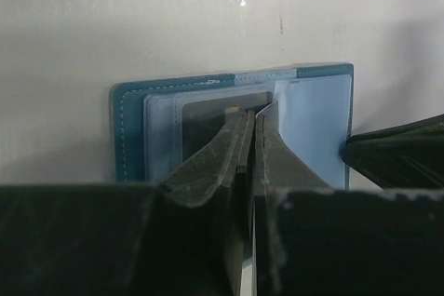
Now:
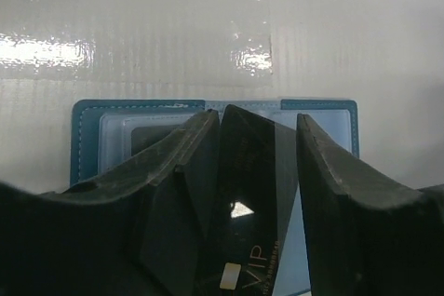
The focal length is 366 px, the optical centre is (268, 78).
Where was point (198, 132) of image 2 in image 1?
on the gripper
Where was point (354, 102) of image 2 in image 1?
[351, 65]
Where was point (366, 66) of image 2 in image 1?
[364, 30]
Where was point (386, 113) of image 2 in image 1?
[376, 72]
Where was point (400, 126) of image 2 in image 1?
[385, 83]
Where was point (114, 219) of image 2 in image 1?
on the gripper
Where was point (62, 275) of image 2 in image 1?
on the gripper
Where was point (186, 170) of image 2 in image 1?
on the gripper
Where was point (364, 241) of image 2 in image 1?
on the gripper
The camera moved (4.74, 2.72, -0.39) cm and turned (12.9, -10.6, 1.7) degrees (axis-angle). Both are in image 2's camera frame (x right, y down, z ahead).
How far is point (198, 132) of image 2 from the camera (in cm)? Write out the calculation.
Same point in image 1: it moves with the camera, so can't triangulate
Depth ≈ 11.6 cm
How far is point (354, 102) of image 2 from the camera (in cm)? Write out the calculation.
Same point in image 1: (351, 65)
Lens distortion: small
Without the rotation = (351, 65) rotated by (-12.9, 10.6, -1.7) degrees = (429, 147)
Shift in x = 429 − 354 = 75 px
Pixels from centre = 429 − 268 = 161 px
Depth = (focal length × move right − pixels from centre × move ahead) / shift = (366 × 4.74 − 161 × (-0.39)) / 75 = (1734.84 − (-62.79)) / 75 = 1797.63 / 75 = 24.0 cm
